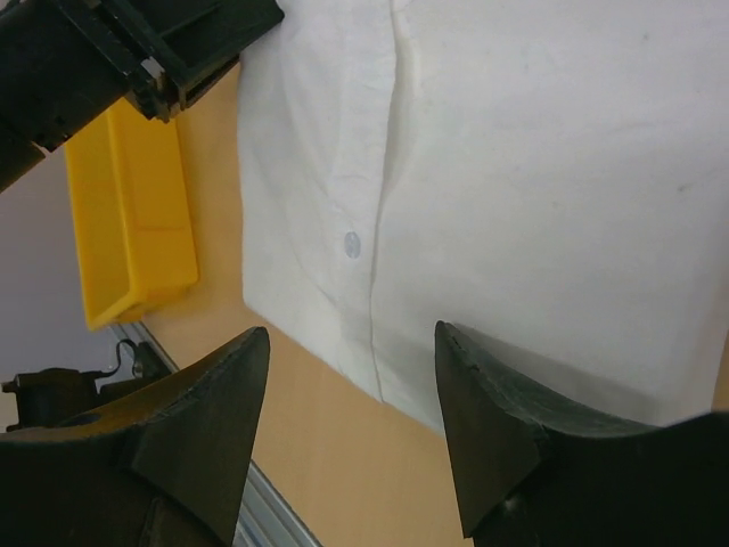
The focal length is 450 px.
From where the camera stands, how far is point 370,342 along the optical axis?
22.0 centimetres

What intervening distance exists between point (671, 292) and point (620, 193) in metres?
0.031

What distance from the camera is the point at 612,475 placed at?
0.156ft

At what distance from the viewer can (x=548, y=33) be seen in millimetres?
145

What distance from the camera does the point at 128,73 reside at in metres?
0.224

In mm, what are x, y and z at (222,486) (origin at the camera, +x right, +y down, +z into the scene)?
(-32, 47, 101)

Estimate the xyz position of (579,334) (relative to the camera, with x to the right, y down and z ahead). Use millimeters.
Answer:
(67, 18, 142)

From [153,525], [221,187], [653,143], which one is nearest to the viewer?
[153,525]

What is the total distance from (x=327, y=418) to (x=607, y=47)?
0.233 metres

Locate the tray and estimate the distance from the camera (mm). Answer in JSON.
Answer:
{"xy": [125, 217], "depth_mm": 375}

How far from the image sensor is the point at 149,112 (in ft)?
0.848

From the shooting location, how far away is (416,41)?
183 millimetres

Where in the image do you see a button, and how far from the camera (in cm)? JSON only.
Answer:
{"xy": [352, 244], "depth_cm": 21.8}

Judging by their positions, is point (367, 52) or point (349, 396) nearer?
point (367, 52)

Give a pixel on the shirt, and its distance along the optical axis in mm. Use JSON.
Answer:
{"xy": [513, 148], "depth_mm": 155}

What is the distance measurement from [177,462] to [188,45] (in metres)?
0.231

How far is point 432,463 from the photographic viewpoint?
0.697 feet

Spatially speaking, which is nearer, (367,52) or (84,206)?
(367,52)

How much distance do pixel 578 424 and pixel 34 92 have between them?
26.5 centimetres

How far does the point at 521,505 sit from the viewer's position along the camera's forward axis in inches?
2.66
